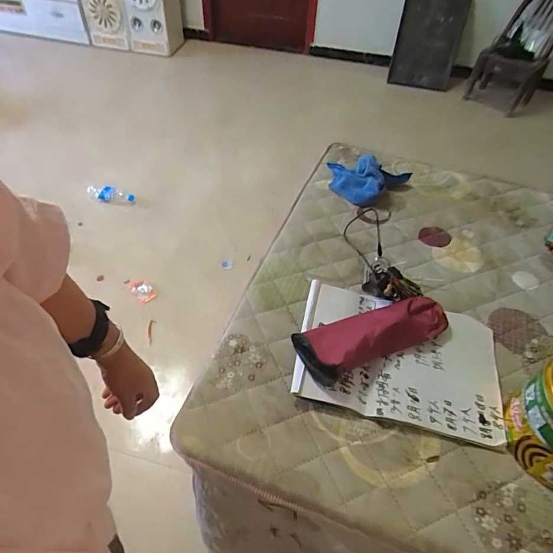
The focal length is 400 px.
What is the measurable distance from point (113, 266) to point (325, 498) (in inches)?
64.64

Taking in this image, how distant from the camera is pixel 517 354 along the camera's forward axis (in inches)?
24.50

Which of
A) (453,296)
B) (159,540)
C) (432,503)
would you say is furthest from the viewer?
(159,540)

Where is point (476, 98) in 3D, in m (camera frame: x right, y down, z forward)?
(1.206, -1.074, 2.429)

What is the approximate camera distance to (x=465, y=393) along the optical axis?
0.570m

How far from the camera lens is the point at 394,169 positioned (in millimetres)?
950

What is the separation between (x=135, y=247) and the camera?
6.353 feet

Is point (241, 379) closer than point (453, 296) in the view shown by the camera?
Yes

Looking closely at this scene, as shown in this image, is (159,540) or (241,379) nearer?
(241,379)

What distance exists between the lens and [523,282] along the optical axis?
2.361 ft

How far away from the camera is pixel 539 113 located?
2.089 m

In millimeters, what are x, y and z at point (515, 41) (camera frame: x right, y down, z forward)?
(1192, -1175, 2009)

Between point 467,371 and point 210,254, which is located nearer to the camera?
point 467,371

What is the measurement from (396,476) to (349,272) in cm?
34.1

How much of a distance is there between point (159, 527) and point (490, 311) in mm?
1007

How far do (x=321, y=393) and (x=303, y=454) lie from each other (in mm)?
81

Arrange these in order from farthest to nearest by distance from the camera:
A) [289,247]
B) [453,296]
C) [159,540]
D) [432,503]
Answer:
[159,540]
[289,247]
[453,296]
[432,503]

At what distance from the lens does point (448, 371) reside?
592 millimetres

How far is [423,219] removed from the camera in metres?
0.812

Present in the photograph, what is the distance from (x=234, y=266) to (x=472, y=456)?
135.7cm

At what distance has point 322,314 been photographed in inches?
25.48

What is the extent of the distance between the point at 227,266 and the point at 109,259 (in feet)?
1.963

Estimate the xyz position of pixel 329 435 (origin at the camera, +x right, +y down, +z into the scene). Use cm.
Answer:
(7.1, 21.3, 53.8)
